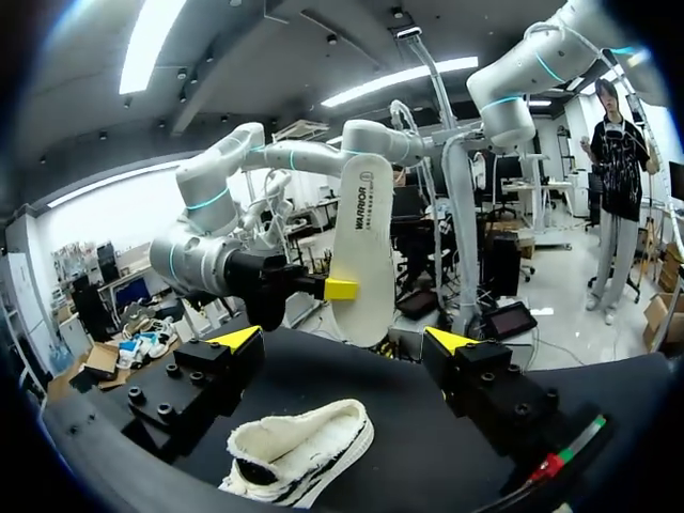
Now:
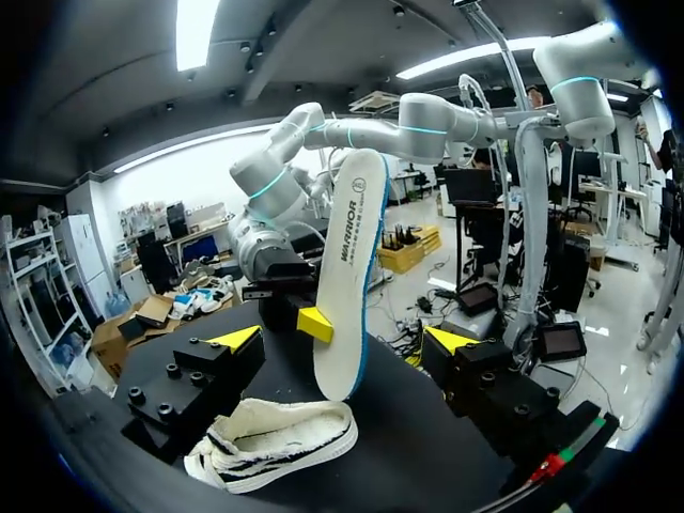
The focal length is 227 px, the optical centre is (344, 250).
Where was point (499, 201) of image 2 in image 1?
[427, 212]
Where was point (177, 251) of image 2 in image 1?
[111, 297]
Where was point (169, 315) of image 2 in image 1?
[117, 365]
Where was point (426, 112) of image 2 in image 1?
[367, 137]
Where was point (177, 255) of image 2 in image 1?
[111, 301]
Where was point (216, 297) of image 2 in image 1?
[162, 340]
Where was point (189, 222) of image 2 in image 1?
[119, 265]
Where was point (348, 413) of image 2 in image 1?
[360, 409]
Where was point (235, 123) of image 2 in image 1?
[163, 156]
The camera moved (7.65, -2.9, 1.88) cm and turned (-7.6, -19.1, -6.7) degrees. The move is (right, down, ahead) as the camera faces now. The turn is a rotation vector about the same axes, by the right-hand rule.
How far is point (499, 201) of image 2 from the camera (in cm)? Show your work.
Same point in image 1: (427, 212)
Lens distortion: too large to triangulate
Depth by eye: about 113.8 cm
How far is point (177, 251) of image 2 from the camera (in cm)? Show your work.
Same point in image 1: (111, 297)
Lens distortion: too large to triangulate
Depth by eye: about 335.2 cm
